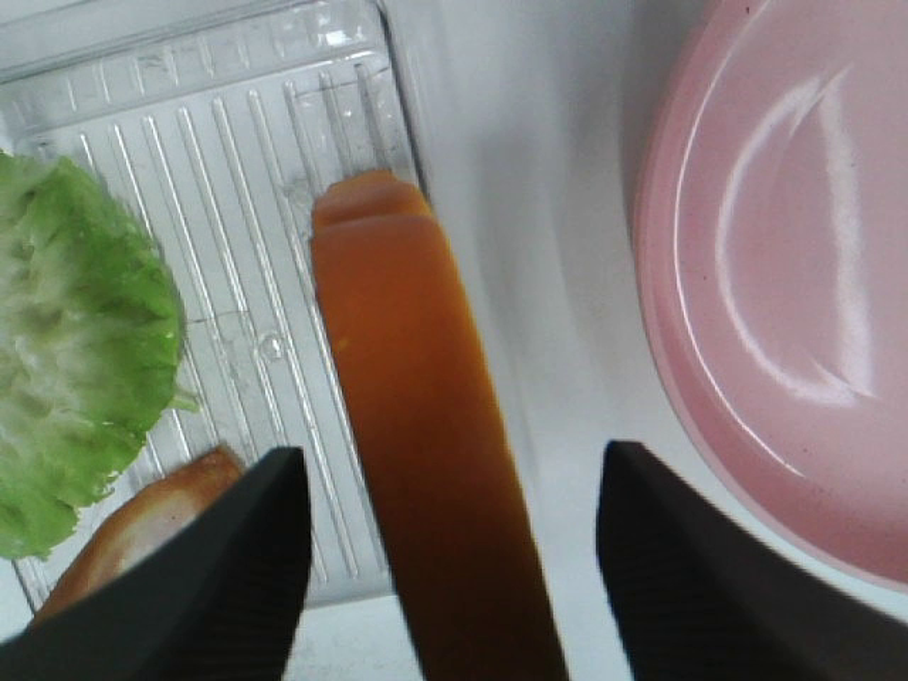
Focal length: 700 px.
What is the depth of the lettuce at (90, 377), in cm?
21.1
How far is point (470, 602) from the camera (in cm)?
8.7
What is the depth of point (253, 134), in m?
0.211
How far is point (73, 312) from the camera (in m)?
0.210
